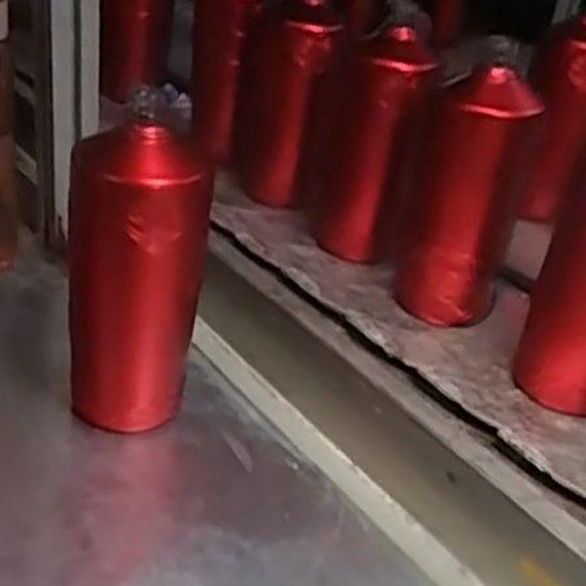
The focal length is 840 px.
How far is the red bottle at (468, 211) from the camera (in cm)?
66.9
